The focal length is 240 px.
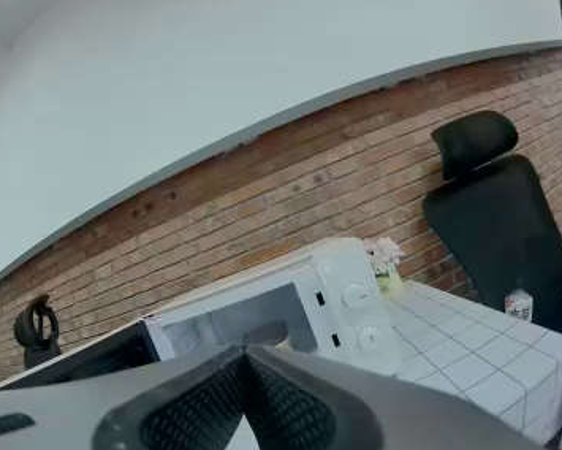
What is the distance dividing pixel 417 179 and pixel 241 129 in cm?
67.0

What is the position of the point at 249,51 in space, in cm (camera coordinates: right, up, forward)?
(-9.7, 64.3, 77.3)

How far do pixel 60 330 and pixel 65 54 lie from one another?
4.871 ft

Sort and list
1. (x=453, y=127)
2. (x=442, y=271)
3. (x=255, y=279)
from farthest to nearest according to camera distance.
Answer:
(x=442, y=271)
(x=453, y=127)
(x=255, y=279)

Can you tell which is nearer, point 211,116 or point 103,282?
point 211,116

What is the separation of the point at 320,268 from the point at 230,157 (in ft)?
2.199

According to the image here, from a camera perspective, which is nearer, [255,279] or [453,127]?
[255,279]

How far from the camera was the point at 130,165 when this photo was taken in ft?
2.482

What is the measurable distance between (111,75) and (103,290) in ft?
3.194

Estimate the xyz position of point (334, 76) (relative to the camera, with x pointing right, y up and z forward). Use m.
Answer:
(0.198, 0.511, 0.765)

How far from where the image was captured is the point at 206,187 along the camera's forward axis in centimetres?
89.4

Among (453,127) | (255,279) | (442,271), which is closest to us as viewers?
(255,279)

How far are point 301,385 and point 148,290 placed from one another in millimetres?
1018

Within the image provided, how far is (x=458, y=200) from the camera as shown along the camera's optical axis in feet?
2.462

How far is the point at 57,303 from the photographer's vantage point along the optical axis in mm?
908

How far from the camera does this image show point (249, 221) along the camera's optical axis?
0.880 meters

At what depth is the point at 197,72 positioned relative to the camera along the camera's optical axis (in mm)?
767

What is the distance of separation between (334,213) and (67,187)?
1.088 metres

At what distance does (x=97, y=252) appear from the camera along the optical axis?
2.964 feet

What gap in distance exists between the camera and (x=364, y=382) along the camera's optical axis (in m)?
0.070

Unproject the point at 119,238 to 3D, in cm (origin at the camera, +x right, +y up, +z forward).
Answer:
(-70.6, -5.6, 90.1)

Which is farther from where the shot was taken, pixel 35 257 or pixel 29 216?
pixel 35 257

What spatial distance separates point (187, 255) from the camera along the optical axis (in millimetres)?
883
